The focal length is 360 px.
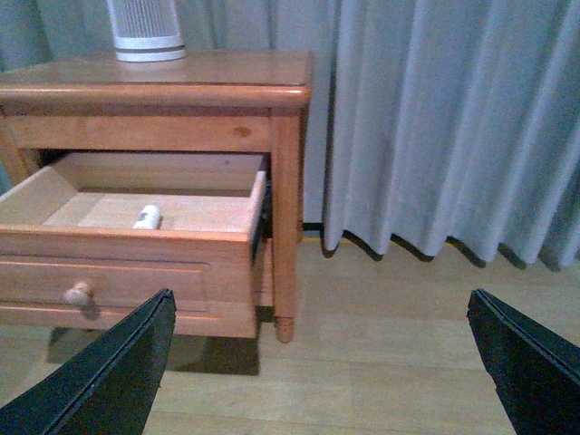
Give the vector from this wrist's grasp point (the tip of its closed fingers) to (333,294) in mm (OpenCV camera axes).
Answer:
(100, 155, 788)

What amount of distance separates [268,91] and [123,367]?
16.84 inches

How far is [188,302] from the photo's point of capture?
39.7cm

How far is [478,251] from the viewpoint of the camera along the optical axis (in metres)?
0.947

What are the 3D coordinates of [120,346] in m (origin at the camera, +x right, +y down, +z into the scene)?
(-0.036, 0.026, 0.075)

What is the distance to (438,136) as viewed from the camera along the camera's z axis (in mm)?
801

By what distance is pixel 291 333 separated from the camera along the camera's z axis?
0.752m

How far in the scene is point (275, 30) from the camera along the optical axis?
0.775 m

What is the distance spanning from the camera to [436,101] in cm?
77.9

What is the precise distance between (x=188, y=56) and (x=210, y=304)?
1.777ft

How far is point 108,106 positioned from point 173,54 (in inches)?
9.76

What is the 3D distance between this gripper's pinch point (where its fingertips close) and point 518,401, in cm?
5.2

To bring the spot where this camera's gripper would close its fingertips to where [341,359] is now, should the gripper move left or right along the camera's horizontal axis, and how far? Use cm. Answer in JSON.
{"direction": "right", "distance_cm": 9.5}

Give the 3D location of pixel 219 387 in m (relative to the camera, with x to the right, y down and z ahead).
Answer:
(-0.132, 0.311, 0.674)

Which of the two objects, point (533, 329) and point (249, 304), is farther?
point (249, 304)

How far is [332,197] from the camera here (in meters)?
0.915

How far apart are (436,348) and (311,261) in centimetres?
38.4

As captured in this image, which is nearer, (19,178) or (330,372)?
(19,178)

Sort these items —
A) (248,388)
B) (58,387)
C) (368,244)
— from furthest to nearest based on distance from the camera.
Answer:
1. (368,244)
2. (248,388)
3. (58,387)

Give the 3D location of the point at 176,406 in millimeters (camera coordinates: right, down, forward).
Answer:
(-204, 331, 642)

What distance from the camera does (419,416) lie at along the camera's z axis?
0.627 m

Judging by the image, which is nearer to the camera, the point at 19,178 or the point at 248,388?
the point at 19,178

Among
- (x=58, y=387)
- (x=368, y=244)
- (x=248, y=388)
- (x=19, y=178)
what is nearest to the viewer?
(x=58, y=387)

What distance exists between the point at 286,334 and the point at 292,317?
0.218ft

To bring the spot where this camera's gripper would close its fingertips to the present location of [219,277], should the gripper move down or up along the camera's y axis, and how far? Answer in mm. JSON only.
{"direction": "down", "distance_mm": 36}

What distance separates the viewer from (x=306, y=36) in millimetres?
774

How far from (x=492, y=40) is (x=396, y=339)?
2.067 ft
